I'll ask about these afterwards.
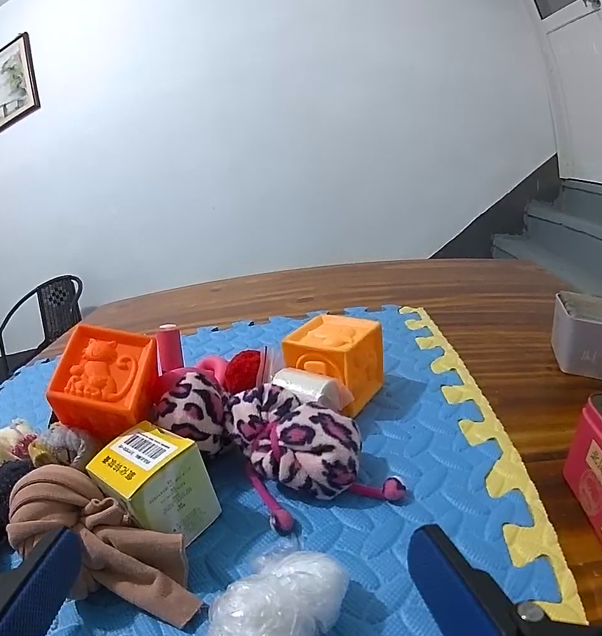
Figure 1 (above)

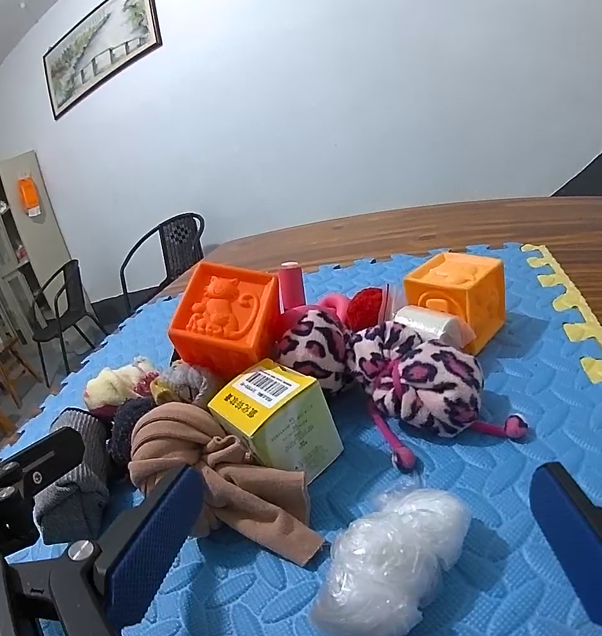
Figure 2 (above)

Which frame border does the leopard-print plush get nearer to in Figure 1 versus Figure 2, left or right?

Left.

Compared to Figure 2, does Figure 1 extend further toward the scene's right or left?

Right.

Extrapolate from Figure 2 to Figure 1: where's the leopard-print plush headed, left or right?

Left.

